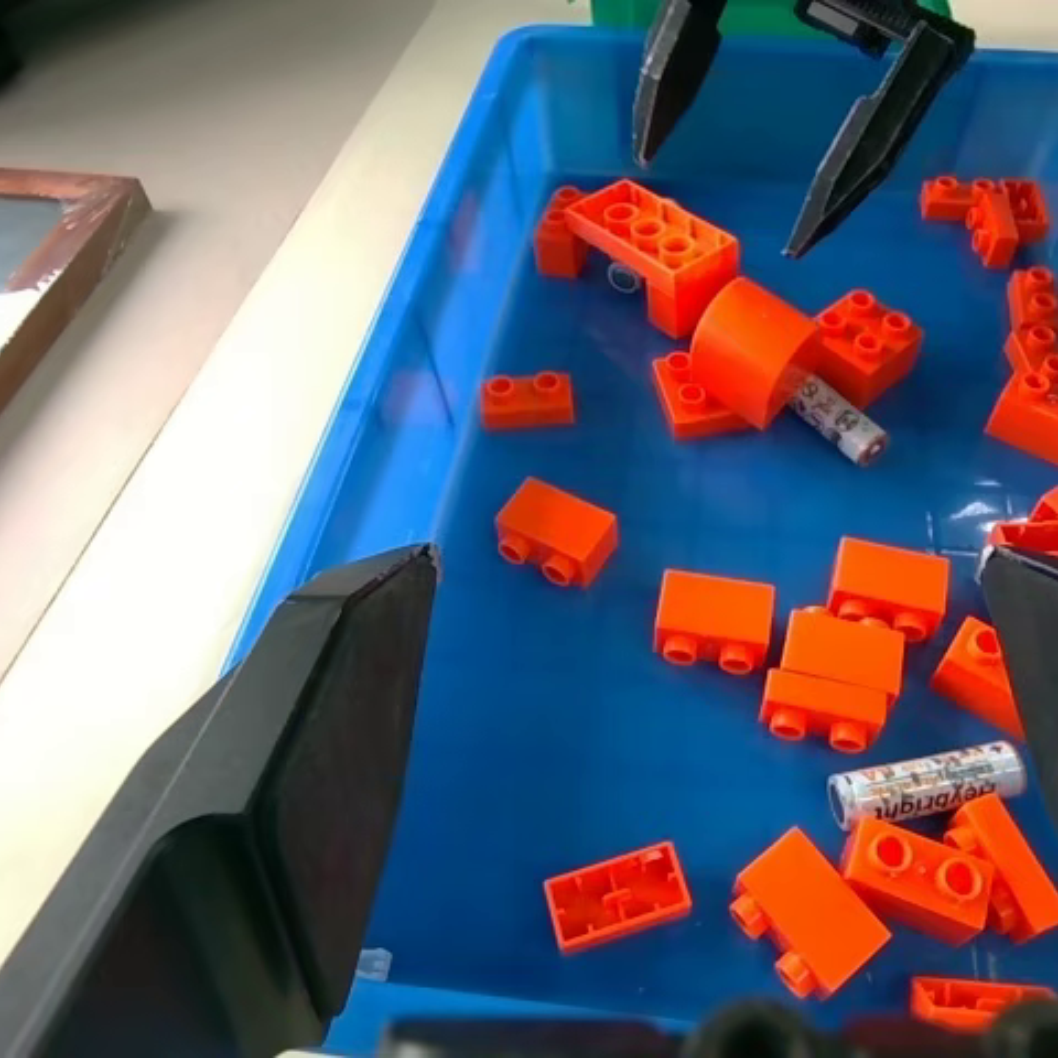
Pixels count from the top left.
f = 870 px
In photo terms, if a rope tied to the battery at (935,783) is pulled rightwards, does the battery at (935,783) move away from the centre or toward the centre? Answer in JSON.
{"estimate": "away from the centre"}
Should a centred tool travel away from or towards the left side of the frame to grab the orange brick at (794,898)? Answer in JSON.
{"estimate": "away from"}
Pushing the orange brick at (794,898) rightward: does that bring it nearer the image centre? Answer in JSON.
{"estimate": "no"}
